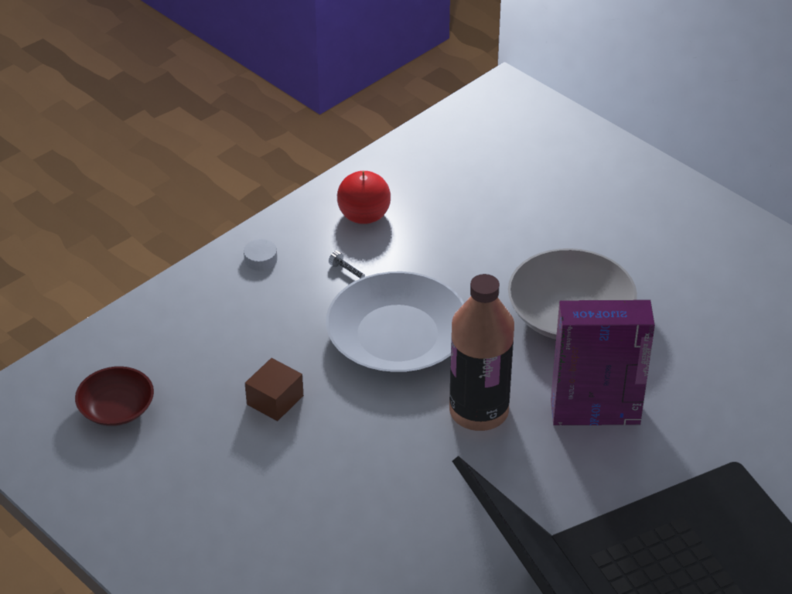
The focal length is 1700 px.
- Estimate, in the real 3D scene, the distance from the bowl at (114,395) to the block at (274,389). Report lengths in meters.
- 0.18 m
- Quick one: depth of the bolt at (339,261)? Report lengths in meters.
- 2.03 m
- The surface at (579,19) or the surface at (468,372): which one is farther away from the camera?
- The surface at (579,19)
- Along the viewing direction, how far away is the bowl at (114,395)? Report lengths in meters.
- 1.89 m
